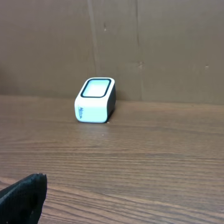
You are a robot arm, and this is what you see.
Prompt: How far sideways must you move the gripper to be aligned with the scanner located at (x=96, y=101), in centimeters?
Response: 12.2 centimeters left

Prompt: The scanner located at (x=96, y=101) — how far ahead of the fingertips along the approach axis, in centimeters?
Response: 40.4 centimeters

